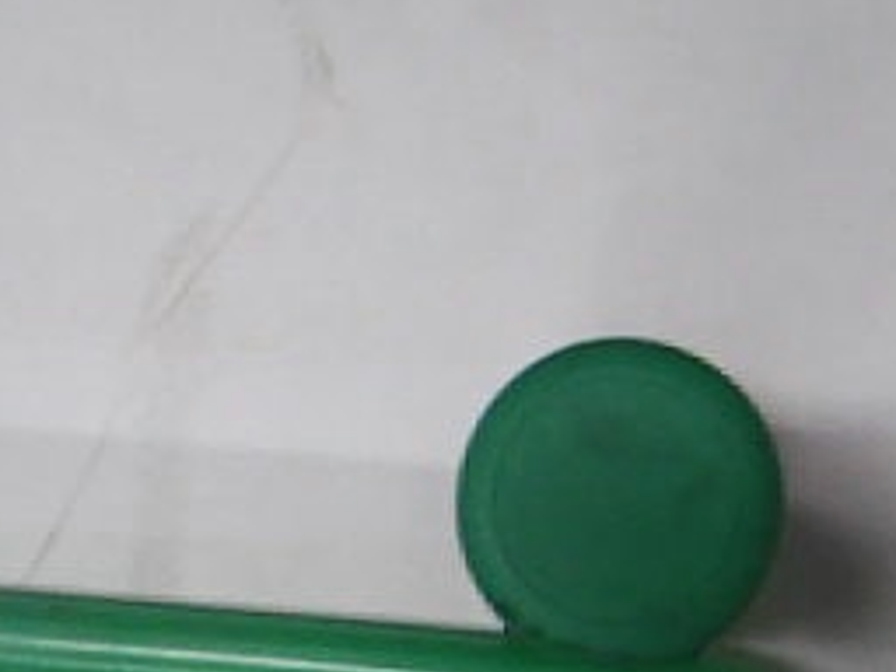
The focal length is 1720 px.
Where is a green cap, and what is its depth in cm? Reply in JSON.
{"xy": [624, 484], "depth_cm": 20.3}
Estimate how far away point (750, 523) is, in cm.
20.3
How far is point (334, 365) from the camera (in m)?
0.280
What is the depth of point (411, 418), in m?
0.279
